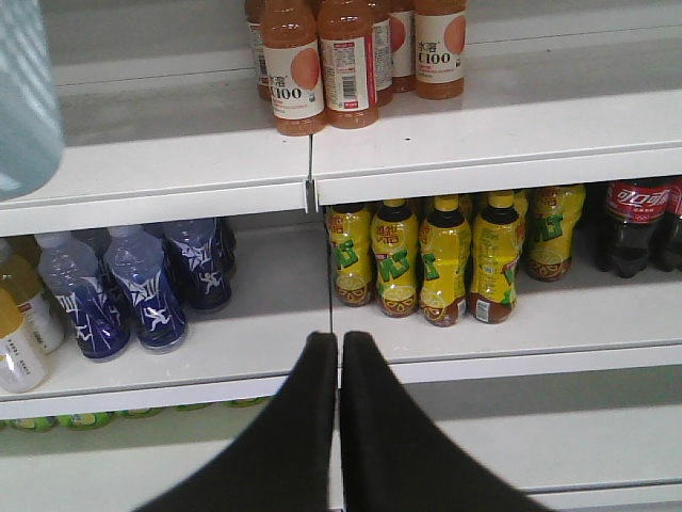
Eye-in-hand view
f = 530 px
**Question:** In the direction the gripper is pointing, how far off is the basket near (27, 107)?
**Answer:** About 100 millimetres.

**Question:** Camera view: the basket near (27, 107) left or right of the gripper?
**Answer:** That's left.

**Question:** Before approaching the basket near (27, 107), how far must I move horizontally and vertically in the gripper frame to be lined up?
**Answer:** It's 114 millimetres to the left and 46 millimetres up.

